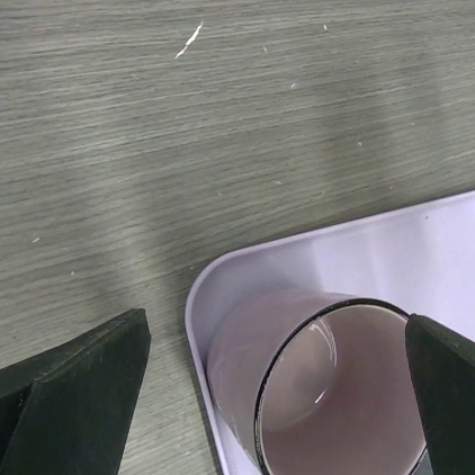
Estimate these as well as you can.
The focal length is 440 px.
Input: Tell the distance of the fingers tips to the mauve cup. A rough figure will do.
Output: Measured from the fingertips, the mauve cup is 5 inches away.
